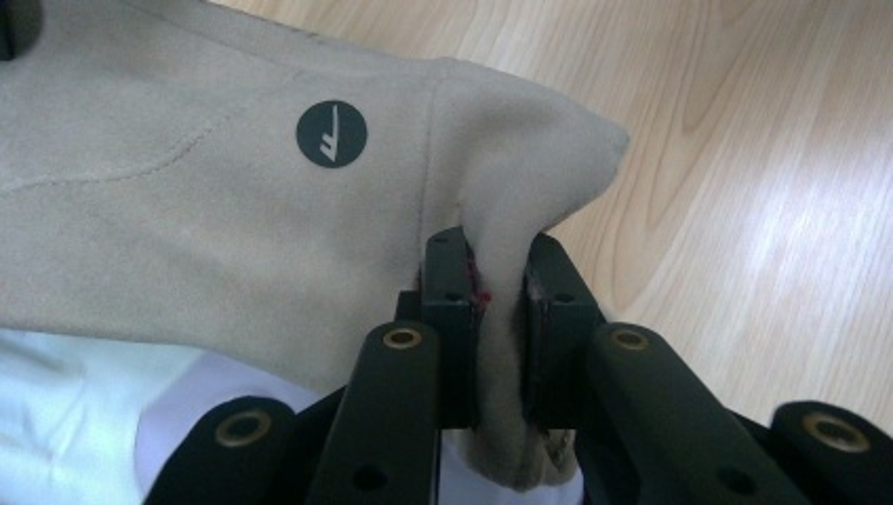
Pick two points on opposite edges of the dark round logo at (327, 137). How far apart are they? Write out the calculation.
Real span ≈ 1.9 cm
Edge pixels: (308, 158), (355, 110)
Span in pixels = √((355 − 308)² + (158 − 110)²) = 67 px
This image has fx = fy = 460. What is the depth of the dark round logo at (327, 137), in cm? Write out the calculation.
Depth = focal length × real span / span in pixels = 460 × 1.9 / 67 = 13.0 cm
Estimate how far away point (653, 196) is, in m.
0.208
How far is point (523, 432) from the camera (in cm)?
8.7
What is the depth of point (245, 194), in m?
0.121
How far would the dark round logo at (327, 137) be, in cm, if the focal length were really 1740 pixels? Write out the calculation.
Depth = focal length × real span / span in pixels = 1740 × 1.9 / 67 = 49.3 cm
